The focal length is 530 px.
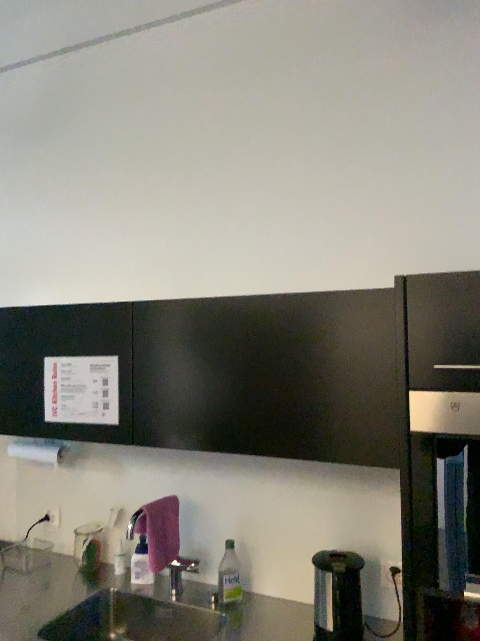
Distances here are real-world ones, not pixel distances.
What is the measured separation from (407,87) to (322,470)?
123cm

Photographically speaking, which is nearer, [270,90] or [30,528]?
[270,90]

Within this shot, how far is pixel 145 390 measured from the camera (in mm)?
1617

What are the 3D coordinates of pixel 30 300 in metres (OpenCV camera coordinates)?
(-0.89, -0.06, 2.28)

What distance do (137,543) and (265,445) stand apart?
33.9 inches

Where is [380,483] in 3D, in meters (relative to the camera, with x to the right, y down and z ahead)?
(0.44, 0.52, 1.65)

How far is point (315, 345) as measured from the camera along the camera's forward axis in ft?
4.61

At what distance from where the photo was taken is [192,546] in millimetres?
1914

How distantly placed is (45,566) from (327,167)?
1.91 m

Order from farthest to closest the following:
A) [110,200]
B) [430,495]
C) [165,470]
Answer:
1. [110,200]
2. [165,470]
3. [430,495]

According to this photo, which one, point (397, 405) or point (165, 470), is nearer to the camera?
point (397, 405)

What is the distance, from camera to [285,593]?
5.79 feet

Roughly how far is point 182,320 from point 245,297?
0.20 metres

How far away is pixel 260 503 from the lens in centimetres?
182

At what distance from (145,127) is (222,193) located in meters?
0.45

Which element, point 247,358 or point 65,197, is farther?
point 65,197

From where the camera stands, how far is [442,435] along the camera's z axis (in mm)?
1032

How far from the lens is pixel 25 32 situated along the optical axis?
2361mm

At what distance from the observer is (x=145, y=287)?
2033 mm

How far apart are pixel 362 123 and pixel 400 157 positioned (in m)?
0.17

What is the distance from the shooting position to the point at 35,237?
2299 millimetres

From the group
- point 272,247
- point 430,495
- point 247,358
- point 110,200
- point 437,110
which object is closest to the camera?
point 430,495

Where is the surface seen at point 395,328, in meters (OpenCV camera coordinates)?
(0.32, 0.03, 1.08)
